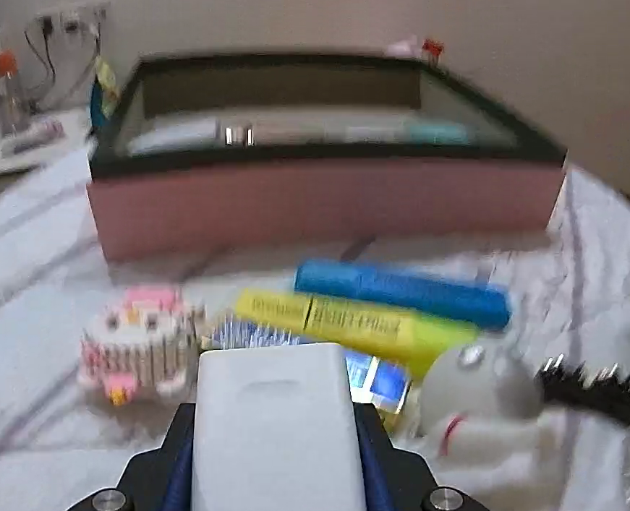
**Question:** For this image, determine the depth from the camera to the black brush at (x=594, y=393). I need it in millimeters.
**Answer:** It's about 162mm away.

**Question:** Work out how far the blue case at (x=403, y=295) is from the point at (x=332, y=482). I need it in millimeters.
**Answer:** Best guess: 120mm.

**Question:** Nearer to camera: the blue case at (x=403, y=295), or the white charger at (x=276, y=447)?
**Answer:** It looks like the white charger is nearer.

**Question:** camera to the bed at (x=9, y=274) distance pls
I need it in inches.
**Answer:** The camera is 7.9in from the bed at (x=9, y=274).

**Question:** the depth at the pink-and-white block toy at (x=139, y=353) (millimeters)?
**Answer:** That's 144mm.

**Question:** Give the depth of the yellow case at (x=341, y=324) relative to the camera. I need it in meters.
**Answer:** I'd say 0.179m.

